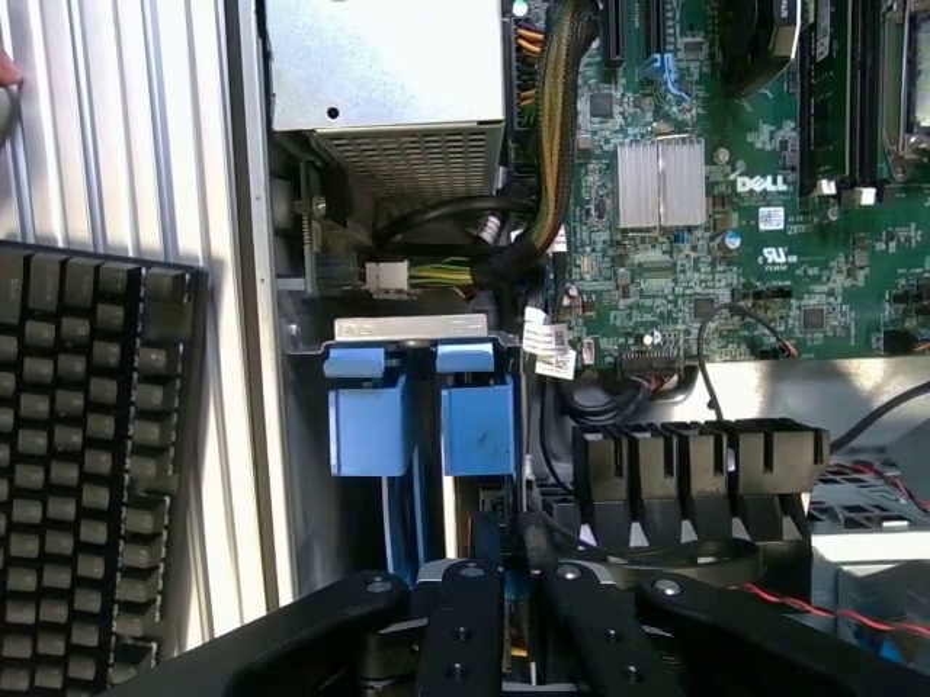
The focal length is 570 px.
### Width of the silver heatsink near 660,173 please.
Probably around 4.4 centimeters.

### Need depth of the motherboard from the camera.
Looks like 29.7 centimeters.

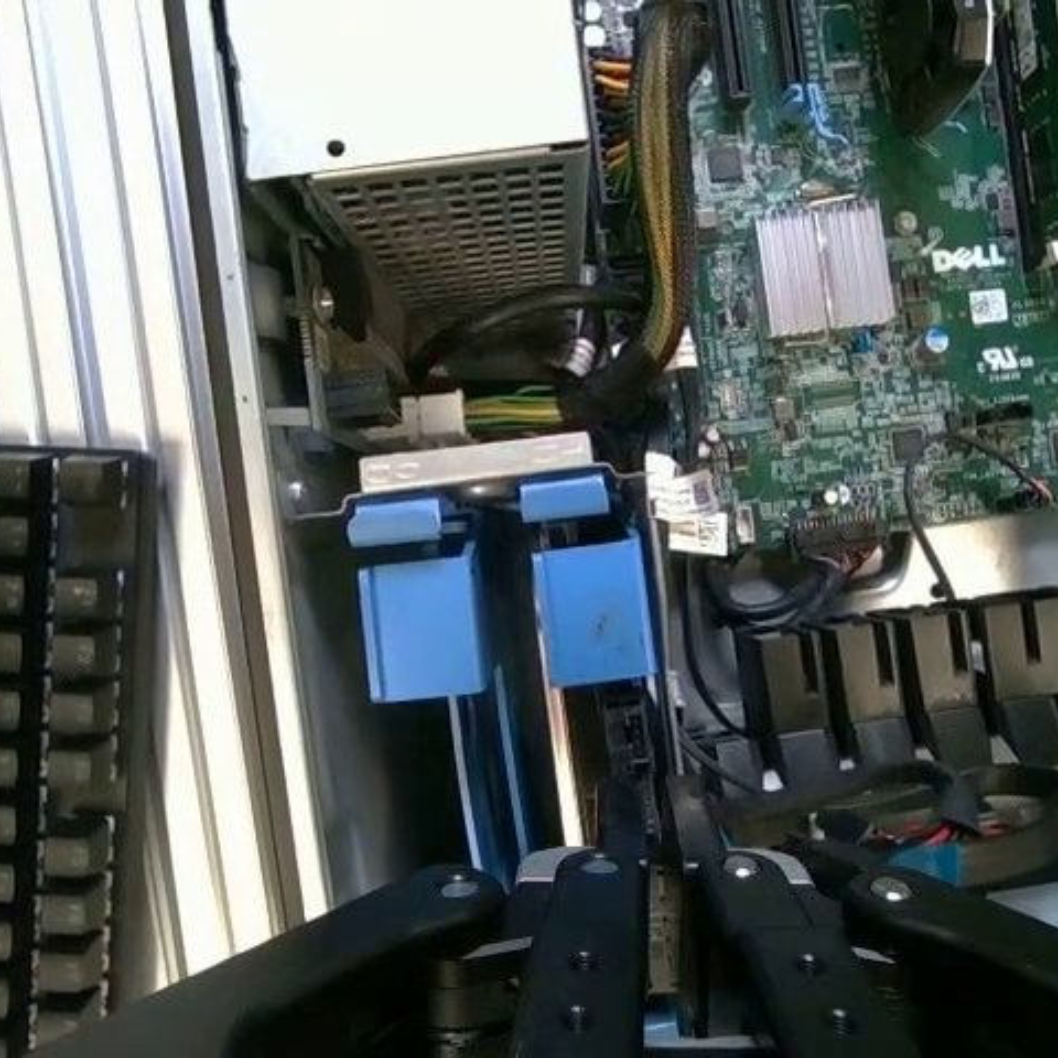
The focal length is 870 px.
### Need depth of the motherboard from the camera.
Looks like 31.0 centimeters.

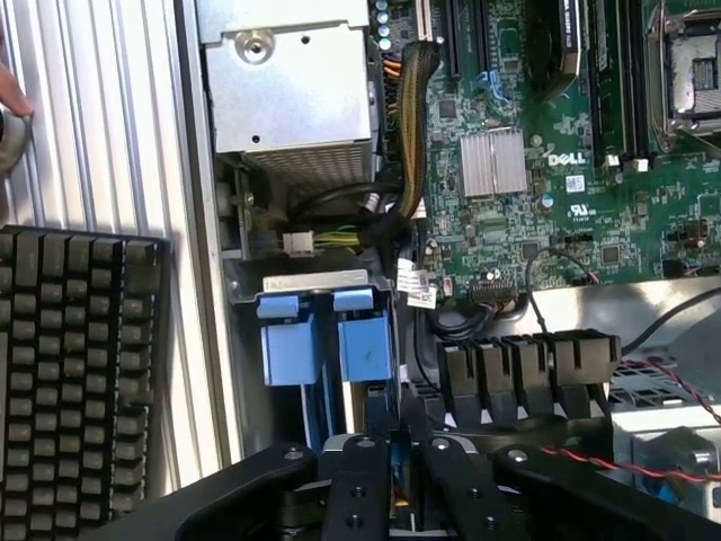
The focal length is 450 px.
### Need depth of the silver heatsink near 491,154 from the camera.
Looks like 31.2 centimeters.

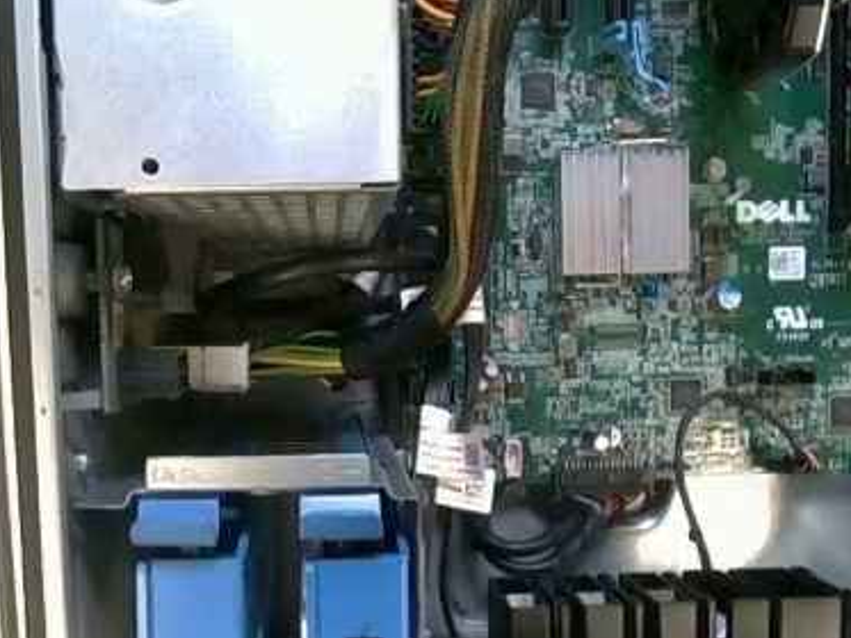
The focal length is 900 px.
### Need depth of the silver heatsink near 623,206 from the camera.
Looks like 30.7 centimeters.

